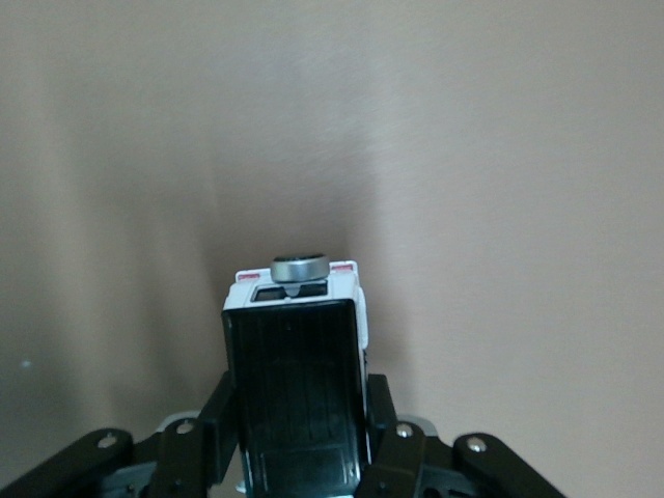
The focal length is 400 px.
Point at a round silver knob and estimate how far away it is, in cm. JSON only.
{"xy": [298, 267], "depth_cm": 13.9}
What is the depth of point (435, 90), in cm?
18.0
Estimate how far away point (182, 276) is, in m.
0.182
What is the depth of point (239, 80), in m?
0.175
